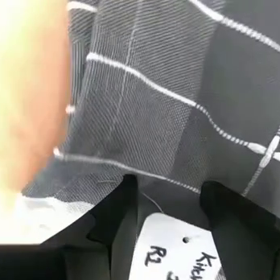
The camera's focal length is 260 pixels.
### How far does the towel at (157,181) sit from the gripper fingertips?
0.010 meters

